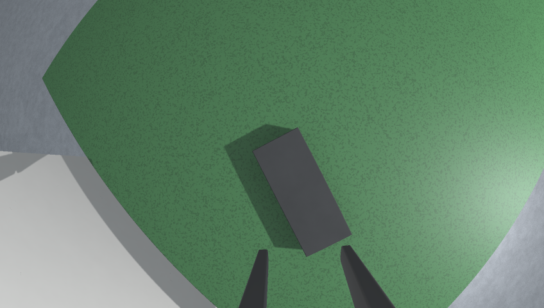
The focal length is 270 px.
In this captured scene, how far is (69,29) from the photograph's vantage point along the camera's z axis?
1407mm

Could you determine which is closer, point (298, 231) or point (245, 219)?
point (298, 231)

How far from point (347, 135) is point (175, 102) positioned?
0.935ft

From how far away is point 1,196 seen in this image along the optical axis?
1.318 feet

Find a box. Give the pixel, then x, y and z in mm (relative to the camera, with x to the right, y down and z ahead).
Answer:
(302, 191), at (42, 52, 361)

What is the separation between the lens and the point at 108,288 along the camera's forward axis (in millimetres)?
513

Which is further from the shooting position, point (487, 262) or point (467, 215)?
point (487, 262)

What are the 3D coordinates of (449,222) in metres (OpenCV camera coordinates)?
(0.294, 0.113, 0.364)

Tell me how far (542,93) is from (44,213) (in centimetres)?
120.0

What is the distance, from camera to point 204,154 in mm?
416

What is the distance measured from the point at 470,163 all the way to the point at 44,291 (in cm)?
84.1

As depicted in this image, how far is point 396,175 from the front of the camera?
0.38 meters

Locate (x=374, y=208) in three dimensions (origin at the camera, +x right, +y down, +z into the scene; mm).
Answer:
(156, 84, 382)

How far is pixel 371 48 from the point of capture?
39.3 centimetres

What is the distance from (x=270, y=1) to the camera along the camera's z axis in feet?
1.37

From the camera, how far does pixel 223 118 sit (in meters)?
0.41

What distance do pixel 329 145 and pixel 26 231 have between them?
0.68m

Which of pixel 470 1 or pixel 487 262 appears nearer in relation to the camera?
pixel 470 1
